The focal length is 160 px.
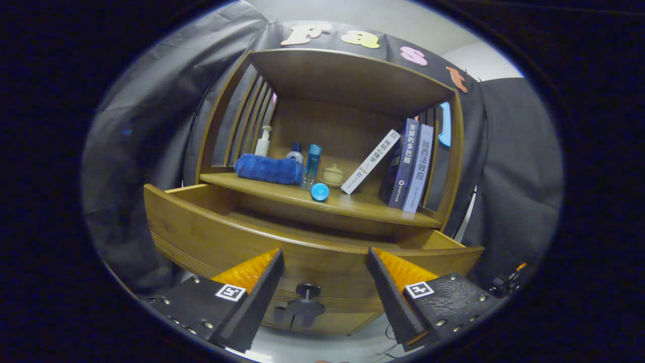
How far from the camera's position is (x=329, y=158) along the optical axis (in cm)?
60.0

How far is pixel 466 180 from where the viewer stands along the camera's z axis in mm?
659

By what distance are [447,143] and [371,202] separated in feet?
2.092

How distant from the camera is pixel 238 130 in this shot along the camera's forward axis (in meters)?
0.407

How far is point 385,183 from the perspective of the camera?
500mm

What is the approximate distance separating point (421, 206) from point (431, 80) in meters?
0.377

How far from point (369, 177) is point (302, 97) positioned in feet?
1.443

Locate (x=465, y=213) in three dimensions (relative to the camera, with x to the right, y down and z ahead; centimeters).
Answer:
(80.9, 16.6, 69.8)

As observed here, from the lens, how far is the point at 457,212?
693 millimetres

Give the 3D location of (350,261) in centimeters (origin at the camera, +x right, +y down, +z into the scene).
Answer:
(2.4, 8.3, 14.7)

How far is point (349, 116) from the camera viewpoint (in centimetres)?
57.9

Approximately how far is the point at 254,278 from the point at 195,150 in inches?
28.00

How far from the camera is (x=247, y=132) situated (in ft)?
1.419

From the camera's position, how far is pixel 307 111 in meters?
0.577

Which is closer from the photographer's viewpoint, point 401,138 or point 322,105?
point 401,138

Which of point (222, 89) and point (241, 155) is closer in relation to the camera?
point (222, 89)

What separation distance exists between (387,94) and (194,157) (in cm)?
77.5

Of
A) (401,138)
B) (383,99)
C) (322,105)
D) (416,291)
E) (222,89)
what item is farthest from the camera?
(322,105)

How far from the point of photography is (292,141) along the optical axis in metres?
0.592

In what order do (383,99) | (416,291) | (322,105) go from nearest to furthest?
(416,291) < (383,99) < (322,105)

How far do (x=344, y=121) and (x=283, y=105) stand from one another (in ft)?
0.852

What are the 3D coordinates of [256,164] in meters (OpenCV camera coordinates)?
(-0.160, -0.063, 0.351)

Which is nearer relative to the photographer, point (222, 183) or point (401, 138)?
point (222, 183)
